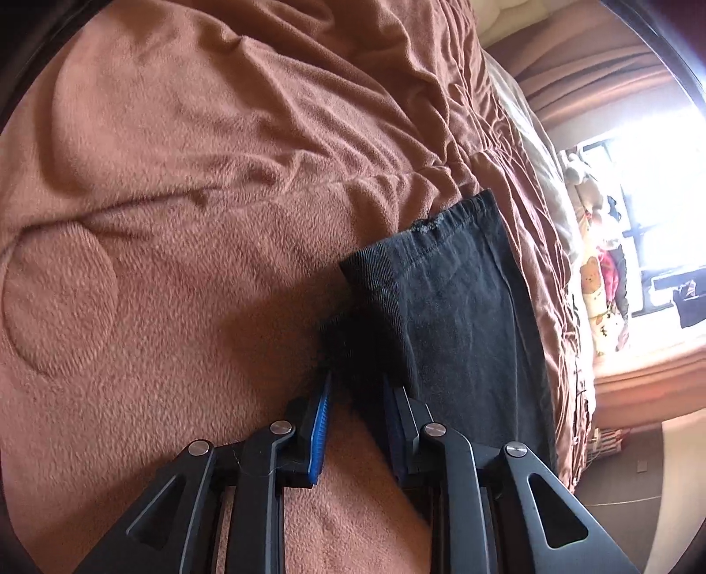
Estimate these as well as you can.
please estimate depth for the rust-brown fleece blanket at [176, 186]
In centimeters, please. 7.7 cm.
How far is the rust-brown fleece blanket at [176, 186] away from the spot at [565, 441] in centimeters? 64.1 cm
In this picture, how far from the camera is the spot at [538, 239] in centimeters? Its depth is about 38.5 cm.
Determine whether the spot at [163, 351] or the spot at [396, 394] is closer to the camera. The spot at [163, 351] is nearer.
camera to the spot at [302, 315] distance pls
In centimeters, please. The depth is 10.8 cm.
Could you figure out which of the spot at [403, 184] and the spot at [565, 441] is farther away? The spot at [565, 441] is further away.
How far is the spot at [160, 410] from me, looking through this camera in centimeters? The spot at [160, 410] sits about 6.3 cm away.
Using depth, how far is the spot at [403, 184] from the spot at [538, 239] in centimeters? That's roughly 35.0 cm.
